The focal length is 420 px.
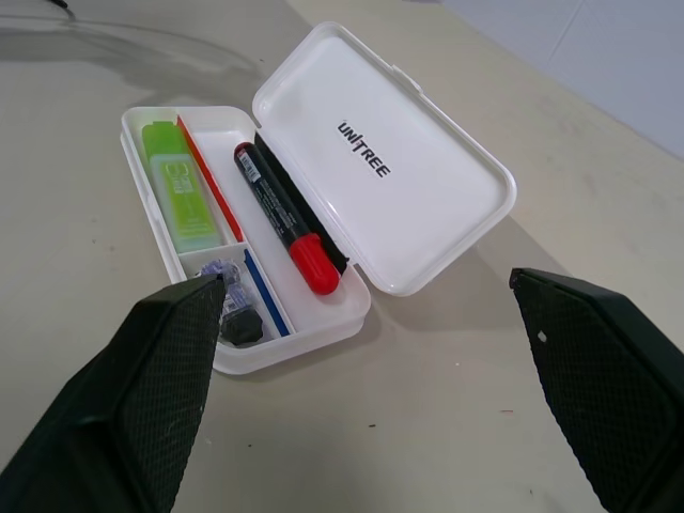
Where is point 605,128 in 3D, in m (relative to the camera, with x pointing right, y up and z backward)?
(0.365, 0.170, -0.569)

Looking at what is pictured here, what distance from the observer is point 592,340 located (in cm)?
7.2

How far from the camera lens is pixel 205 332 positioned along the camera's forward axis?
90 millimetres

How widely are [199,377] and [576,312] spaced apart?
2.86 inches

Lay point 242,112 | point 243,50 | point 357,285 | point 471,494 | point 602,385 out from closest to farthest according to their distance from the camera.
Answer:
point 602,385, point 471,494, point 357,285, point 242,112, point 243,50

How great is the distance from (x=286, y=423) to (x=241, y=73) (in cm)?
33.4

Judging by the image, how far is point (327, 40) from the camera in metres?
0.294

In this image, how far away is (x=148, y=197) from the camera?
0.237m

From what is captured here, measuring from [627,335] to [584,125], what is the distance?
1.964 ft

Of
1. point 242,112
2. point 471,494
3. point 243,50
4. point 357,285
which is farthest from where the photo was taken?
point 243,50

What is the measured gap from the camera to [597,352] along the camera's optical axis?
0.070 meters

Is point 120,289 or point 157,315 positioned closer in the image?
point 157,315

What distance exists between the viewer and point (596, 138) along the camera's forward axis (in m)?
0.534

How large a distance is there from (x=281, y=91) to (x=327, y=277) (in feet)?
0.517

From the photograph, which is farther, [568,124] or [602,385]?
[568,124]

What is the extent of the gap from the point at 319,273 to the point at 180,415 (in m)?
0.154

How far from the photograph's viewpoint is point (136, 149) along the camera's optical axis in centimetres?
27.1

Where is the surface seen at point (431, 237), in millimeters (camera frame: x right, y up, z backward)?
(50, 9, -222)

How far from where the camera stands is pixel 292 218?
0.246m

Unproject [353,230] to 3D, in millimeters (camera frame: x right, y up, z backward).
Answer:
(10, 14, -250)

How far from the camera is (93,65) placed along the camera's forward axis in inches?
13.51

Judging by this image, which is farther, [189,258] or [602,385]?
[189,258]

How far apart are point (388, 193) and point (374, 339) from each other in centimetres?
8.2
